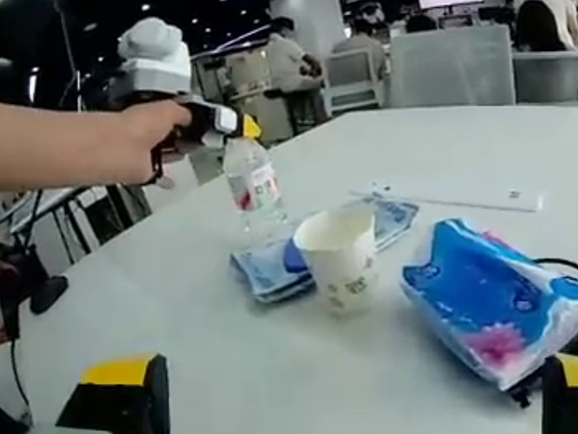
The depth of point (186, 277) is 0.490 meters.
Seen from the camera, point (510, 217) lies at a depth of 0.376 meters.
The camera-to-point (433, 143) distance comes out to 0.710 meters.
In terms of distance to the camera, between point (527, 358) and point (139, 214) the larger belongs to point (139, 214).
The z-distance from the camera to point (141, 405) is 0.076 meters.
